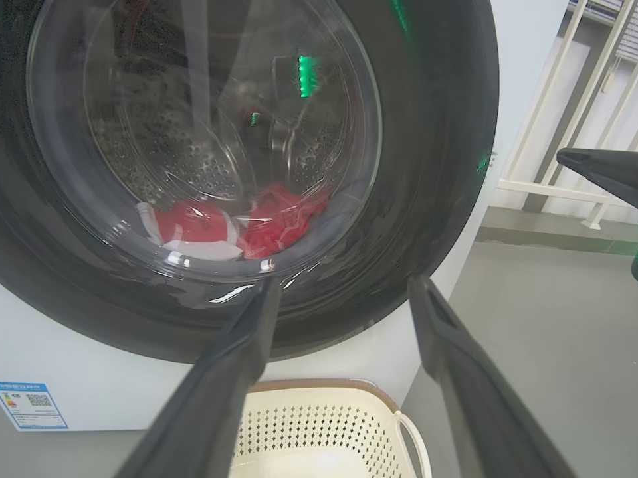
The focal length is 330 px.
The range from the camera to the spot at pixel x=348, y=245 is 34.8cm.
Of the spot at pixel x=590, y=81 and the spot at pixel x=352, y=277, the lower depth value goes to the spot at pixel x=352, y=277.
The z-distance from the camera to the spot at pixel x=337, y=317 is 35.8cm.
